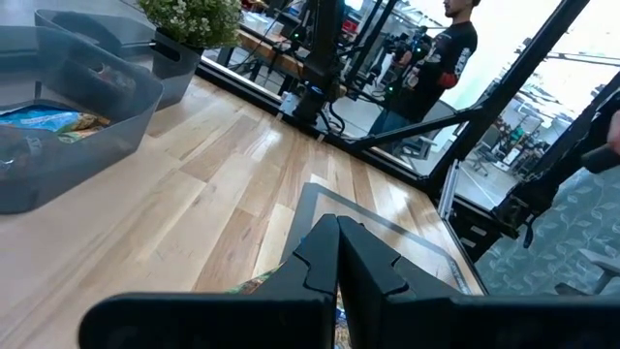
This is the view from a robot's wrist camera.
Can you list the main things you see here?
Grey bins, colourful packages, a potted plant, a wooden table, a grey-bordered mat or frame, a black gripper, a metal frame, robotic equipment and a person.
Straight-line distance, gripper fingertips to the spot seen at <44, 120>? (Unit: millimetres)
380 millimetres
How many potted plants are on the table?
There is one potted plant on the table.
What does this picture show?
A black gripper reaches over a wooden tabletop with grey bins and a plant on it, while a person in dark clothing stands in the workshop-like space behind.
